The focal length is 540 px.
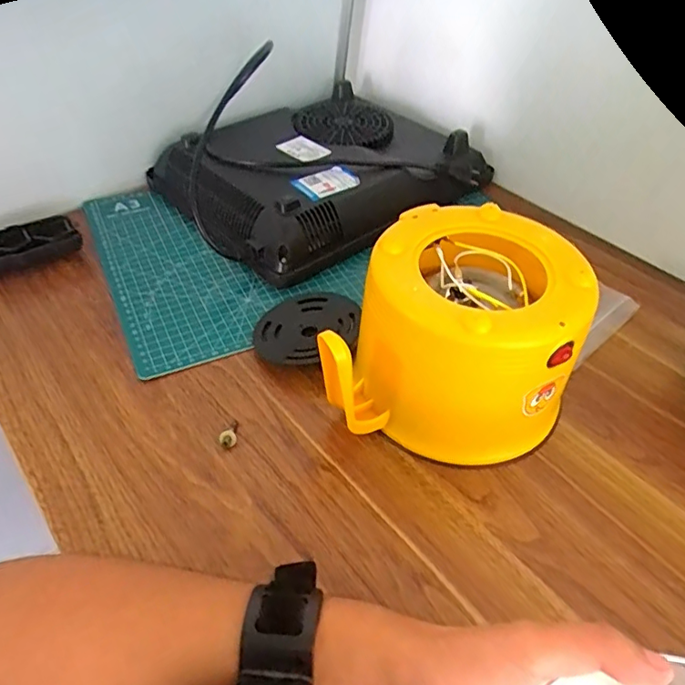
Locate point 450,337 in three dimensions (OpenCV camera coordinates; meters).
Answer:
(0.067, -0.003, 0.335)

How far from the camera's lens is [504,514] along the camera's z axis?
14.47 inches

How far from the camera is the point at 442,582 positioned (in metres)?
0.335

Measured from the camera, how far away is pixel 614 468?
1.313 ft

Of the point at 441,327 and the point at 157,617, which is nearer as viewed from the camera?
the point at 157,617

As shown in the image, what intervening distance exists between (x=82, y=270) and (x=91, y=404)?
189 millimetres

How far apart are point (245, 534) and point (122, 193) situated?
1.591 ft

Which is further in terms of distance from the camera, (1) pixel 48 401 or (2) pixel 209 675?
(1) pixel 48 401

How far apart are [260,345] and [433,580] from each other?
23.4cm

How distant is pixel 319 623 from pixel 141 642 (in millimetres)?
82

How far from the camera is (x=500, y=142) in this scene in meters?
0.680

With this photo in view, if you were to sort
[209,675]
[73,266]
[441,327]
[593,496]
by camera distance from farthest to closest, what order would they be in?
[73,266] > [593,496] > [441,327] > [209,675]

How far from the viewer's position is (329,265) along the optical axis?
54.7cm

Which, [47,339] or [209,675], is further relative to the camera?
[47,339]

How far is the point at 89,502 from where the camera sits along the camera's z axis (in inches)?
14.28

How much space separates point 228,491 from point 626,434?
1.010 ft

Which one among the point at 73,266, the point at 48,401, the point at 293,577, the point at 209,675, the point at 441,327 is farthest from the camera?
the point at 73,266

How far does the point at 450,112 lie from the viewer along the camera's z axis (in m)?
0.738

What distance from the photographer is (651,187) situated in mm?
639

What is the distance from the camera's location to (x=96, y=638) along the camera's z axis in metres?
0.246

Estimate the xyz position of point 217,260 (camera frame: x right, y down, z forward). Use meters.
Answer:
(-0.125, -0.082, 0.540)

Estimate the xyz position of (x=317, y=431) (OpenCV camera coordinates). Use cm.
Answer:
(-1.9, 6.8, 41.1)

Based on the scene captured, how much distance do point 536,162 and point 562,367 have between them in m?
0.419
